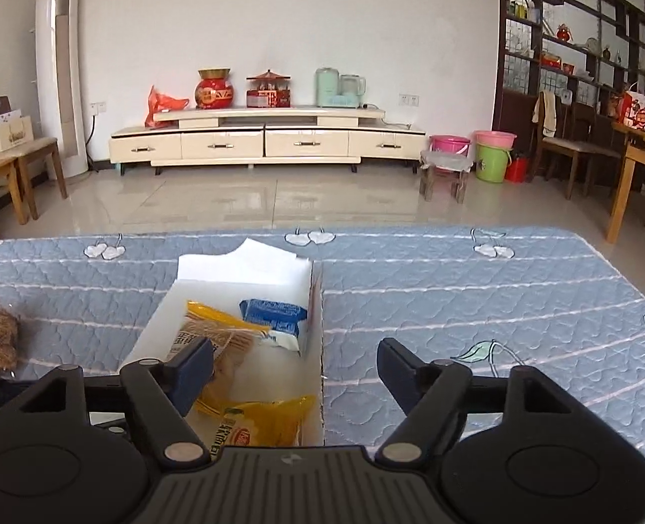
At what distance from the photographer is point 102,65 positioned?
2.32 metres

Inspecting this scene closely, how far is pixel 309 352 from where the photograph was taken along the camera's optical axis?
29.9cm

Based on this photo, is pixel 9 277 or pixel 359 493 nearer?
pixel 359 493

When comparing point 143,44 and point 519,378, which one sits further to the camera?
point 143,44

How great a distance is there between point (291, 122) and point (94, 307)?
2429 mm

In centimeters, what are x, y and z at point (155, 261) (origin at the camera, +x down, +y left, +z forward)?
(0.0, 21.7, 45.7)

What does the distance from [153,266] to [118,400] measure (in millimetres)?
406

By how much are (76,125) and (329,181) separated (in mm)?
2113

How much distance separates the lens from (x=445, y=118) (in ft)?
8.88

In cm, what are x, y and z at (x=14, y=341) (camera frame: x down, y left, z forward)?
(8.2, 30.6, 27.4)

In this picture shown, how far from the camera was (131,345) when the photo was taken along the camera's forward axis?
0.32 metres

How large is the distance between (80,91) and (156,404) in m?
3.36

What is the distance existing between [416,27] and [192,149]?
1.91 metres

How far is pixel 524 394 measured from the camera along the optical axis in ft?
0.25

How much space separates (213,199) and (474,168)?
6.615 feet

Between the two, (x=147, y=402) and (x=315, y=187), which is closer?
(x=147, y=402)

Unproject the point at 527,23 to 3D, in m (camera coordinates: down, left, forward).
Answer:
(-1.974, -1.746, 2.309)

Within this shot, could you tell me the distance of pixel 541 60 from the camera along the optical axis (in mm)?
2445

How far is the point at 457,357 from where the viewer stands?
0.32 metres

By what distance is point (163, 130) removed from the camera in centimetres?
243.6

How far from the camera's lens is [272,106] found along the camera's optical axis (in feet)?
8.06

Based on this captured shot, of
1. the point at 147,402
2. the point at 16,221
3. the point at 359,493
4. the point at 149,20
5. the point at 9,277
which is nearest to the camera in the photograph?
the point at 359,493

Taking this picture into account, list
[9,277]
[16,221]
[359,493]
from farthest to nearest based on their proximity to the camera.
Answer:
[16,221]
[9,277]
[359,493]
